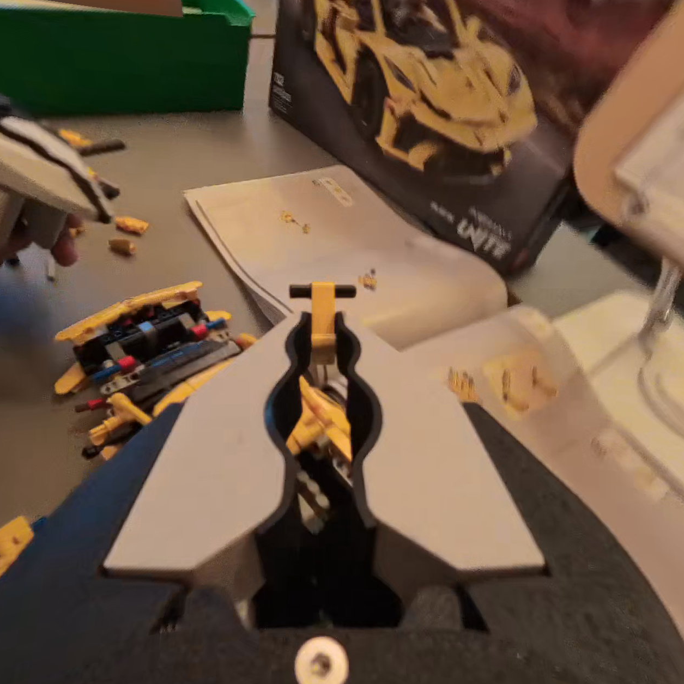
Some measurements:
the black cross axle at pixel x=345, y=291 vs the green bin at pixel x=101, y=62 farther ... the green bin
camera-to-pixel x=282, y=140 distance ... 54.2 cm
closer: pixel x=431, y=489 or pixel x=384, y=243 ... pixel x=431, y=489
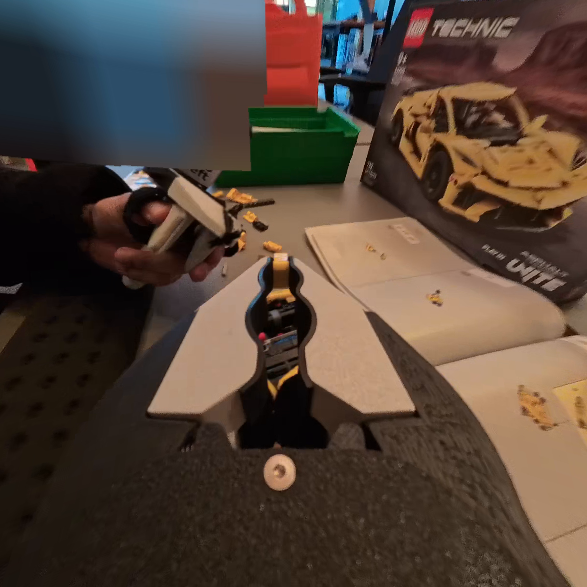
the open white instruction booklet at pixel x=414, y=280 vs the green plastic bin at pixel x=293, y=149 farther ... the green plastic bin
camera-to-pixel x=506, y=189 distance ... 33.1 cm
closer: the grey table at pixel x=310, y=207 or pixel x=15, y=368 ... pixel x=15, y=368
